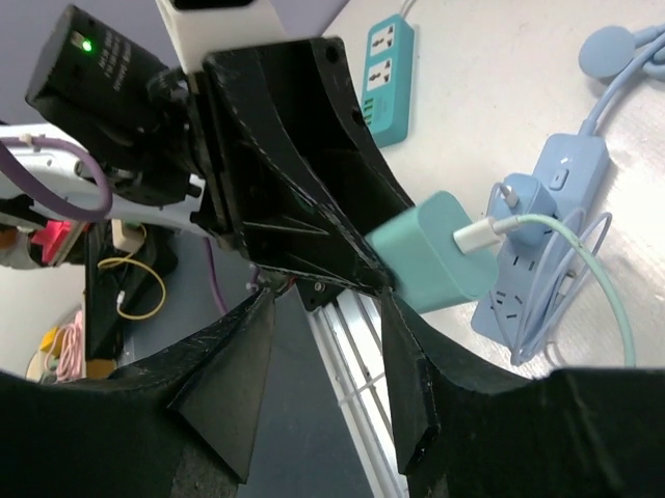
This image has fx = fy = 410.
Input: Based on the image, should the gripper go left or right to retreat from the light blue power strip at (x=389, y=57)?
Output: left
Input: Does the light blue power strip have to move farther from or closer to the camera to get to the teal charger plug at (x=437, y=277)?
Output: closer
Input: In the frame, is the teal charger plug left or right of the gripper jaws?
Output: right
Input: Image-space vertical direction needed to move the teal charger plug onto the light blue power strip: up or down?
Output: up
